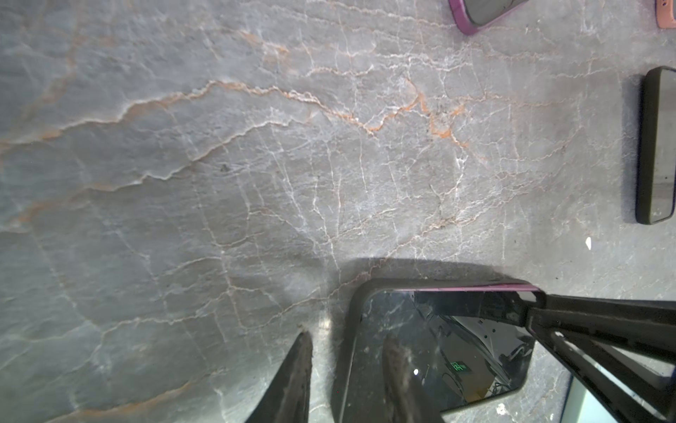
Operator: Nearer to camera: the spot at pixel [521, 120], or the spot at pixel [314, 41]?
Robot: the spot at pixel [314, 41]
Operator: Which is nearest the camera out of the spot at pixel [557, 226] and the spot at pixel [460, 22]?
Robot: the spot at pixel [460, 22]
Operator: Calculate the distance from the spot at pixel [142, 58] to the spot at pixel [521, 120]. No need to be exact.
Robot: about 21cm
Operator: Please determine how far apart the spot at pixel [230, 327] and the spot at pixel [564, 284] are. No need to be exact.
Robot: about 26cm
